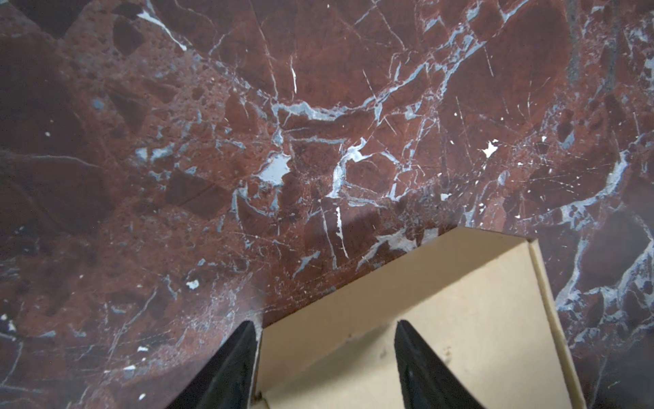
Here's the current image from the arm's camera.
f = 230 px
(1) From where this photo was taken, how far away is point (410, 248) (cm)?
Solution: About 16.1 centimeters
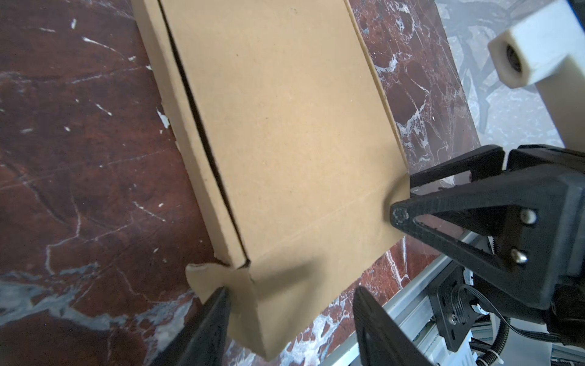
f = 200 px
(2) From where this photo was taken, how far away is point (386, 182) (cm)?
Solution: About 15.1 centimeters
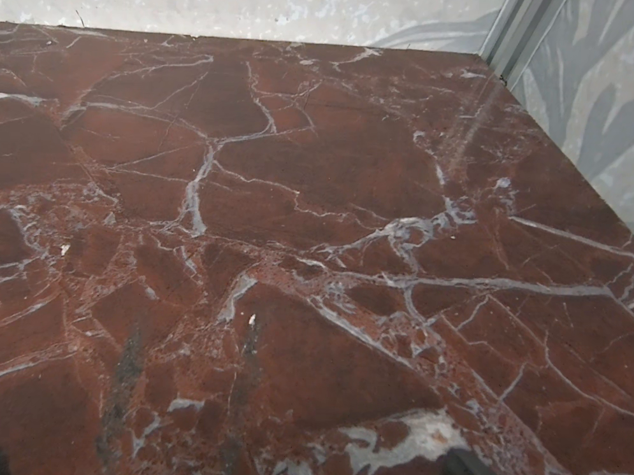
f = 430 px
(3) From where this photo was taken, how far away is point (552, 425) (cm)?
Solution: About 21.8 centimeters
